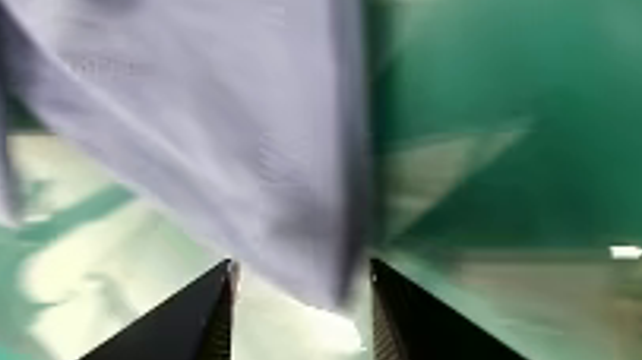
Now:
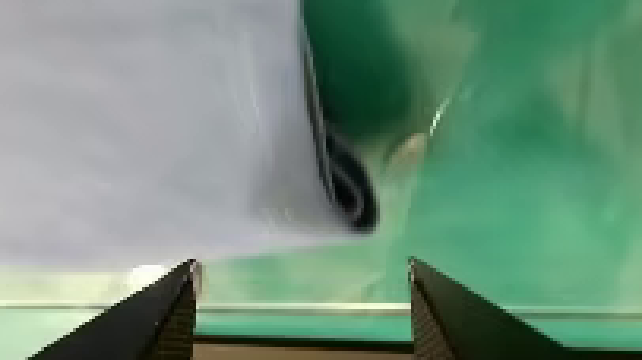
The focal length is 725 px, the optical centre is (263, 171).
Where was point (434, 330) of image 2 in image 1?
on the gripper
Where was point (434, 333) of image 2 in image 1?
on the gripper
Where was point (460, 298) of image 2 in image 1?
on the gripper
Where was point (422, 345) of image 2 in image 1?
on the gripper
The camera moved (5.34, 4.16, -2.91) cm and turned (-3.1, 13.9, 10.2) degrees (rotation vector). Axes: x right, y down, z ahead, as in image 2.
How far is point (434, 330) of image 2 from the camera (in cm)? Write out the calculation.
Same point in image 1: it moves with the camera, so can't triangulate
Depth ≈ 14.1 cm
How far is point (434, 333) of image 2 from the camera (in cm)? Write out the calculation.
Same point in image 1: it moves with the camera, so can't triangulate
Depth ≈ 14.1 cm
